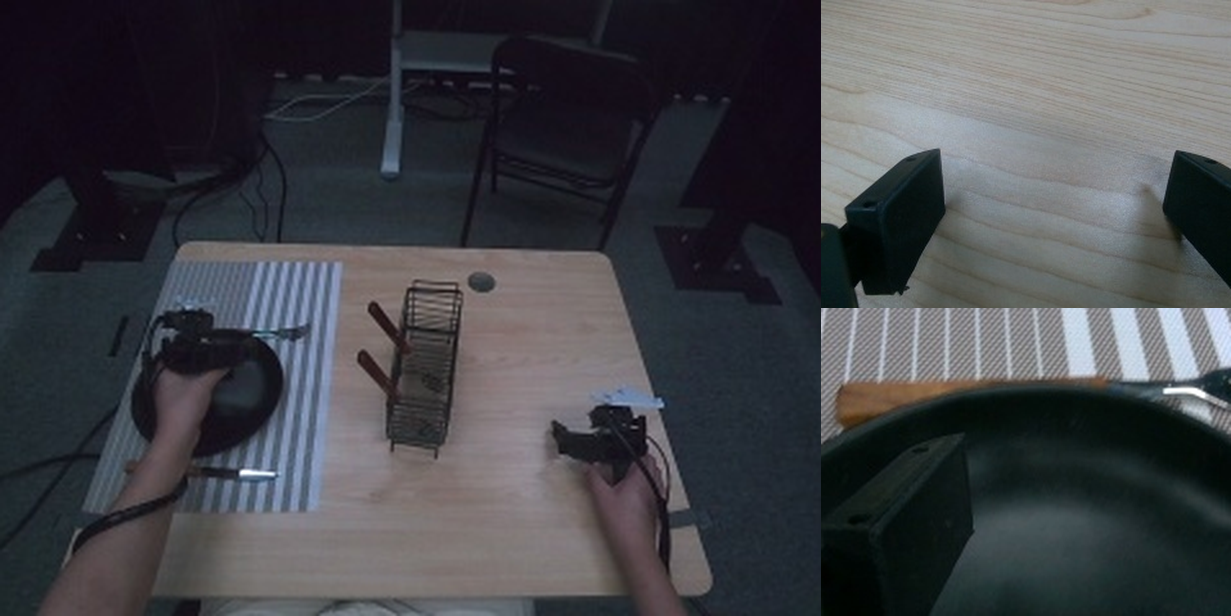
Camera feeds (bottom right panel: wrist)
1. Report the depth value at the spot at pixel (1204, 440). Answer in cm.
14.1
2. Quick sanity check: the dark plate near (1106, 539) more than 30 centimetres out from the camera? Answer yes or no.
no
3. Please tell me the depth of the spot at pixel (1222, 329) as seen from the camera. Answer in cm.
18.9
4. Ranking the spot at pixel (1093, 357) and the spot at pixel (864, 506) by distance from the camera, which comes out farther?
spot at pixel (1093, 357)
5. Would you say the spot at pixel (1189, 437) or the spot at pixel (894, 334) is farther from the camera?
spot at pixel (894, 334)
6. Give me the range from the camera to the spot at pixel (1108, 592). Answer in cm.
14.1
